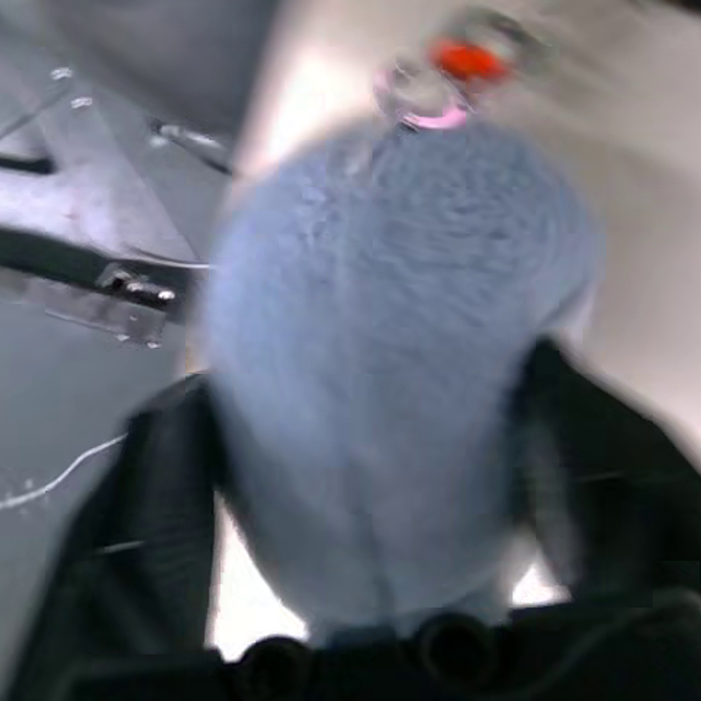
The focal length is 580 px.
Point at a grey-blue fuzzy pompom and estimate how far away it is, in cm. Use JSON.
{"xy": [389, 352], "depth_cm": 7.8}
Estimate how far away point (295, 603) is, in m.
0.091
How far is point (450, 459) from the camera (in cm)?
8.1
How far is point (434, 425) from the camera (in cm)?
8.0
